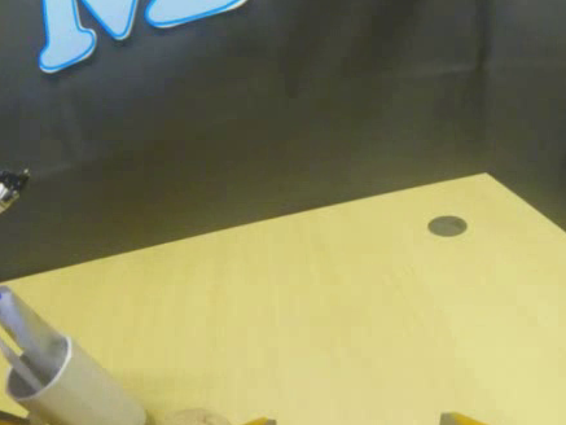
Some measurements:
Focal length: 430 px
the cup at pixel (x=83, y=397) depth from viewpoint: 25.7 centimetres
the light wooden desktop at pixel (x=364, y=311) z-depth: 41.6 centimetres
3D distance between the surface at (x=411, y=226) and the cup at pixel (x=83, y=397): 46.5 centimetres
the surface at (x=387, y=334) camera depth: 37.6 centimetres
